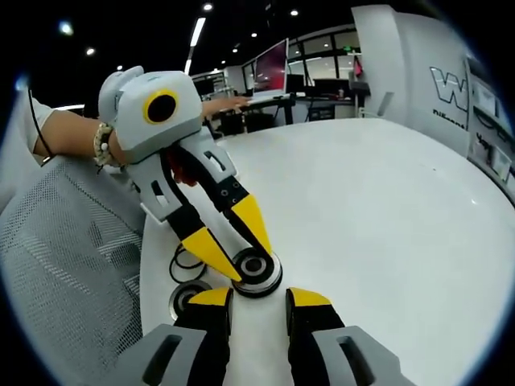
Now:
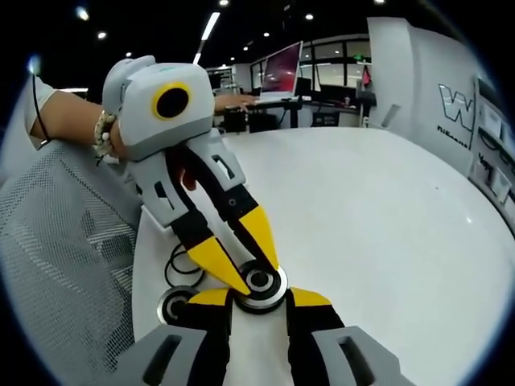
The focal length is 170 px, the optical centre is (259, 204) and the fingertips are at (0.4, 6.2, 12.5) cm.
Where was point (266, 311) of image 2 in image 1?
[261, 295]
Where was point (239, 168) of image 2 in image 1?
[229, 161]
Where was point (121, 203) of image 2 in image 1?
[126, 210]
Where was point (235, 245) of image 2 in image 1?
[230, 234]
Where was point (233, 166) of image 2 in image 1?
[224, 159]
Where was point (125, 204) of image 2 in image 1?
[130, 211]
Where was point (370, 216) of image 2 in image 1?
[366, 202]
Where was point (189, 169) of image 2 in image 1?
[184, 167]
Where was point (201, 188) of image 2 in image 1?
[199, 185]
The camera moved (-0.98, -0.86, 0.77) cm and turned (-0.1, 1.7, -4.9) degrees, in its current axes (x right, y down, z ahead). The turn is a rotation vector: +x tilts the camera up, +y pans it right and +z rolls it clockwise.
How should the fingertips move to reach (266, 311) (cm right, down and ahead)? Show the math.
Match in image 1: (261, 295)
Lens distortion: too large to triangulate
Estimated depth ≈ 11.2 cm
Right of the camera ≈ 0.5 cm
Down from the camera ≈ 8.2 cm
From the fingertips = (right, down, depth) - fingertips = (0.5, 8.2, 11.2) - (0.4, 6.2, 12.5) = (0.1, 2.0, -1.3) cm
Between the fingers? no
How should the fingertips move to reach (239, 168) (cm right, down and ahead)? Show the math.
Match in image 1: (229, 161)
Lens distortion: small
Corrected for the turn = (229, 161) rotated by (0.1, -1.7, 4.9) degrees = (228, 158)
Parallax in x = 228 - 239 = -11 px
Pixels from centre = 228 - 259 = -31 px
Depth = (focal length * move right - pixels from centre * move ahead) / parallax = (170 * (-0.98) - (-31) * 0.77) / (-11) = (-166.6 - (-23.87)) / (-11) = -142.73 / (-11) = 13.0 cm
Right of the camera = (x - centre x) * depth / focal length = (239 - 259) * 13.0 / 170 = -1.5 cm
Down from the camera = (y - centre y) * depth / focal length = (168 - 204) * 13.0 / 170 = -2.8 cm
From the fingertips = (right, down, depth) - fingertips = (-1.5, -2.8, 13.0) - (0.4, 6.2, 12.5) = (-1.9, -9.0, 0.5) cm
Between the fingers? no
